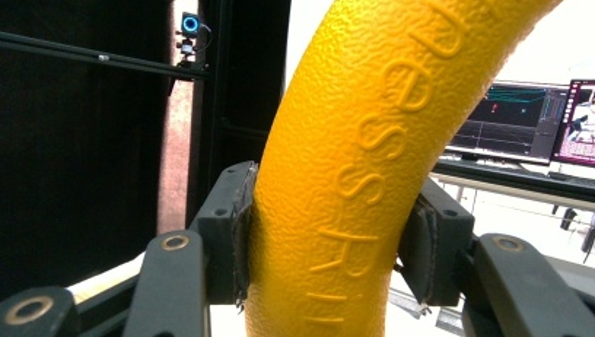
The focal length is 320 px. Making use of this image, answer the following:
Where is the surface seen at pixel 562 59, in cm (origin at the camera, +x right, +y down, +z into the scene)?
(109.4, -45.3, 131.4)

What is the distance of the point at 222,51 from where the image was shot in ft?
4.700

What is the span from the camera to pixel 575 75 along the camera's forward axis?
1.309 m

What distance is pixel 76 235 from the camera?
3.843 ft

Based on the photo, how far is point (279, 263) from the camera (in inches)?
2.95

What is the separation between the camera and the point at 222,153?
5.152ft

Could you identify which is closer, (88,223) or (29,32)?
(29,32)

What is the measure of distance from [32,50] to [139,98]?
40.5cm

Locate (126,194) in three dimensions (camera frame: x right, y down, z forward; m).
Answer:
(-0.722, 0.111, 1.322)

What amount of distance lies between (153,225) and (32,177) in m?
0.577

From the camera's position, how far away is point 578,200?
3.629ft

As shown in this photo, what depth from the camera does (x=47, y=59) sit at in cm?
96.6

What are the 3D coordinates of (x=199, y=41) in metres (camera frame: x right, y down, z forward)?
(-0.438, -0.565, 1.403)

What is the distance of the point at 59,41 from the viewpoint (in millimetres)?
994

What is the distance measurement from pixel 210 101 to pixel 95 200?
63.2 cm

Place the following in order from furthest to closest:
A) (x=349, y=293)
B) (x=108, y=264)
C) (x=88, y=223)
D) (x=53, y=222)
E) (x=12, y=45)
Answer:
1. (x=108, y=264)
2. (x=88, y=223)
3. (x=53, y=222)
4. (x=12, y=45)
5. (x=349, y=293)

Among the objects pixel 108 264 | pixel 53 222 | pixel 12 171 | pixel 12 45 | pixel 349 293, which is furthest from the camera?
pixel 108 264

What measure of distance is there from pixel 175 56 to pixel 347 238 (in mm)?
1505

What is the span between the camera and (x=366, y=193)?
0.220 feet

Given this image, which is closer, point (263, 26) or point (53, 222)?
point (53, 222)

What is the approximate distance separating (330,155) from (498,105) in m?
1.695

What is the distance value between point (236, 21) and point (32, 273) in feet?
4.145

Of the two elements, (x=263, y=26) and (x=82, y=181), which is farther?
(x=263, y=26)
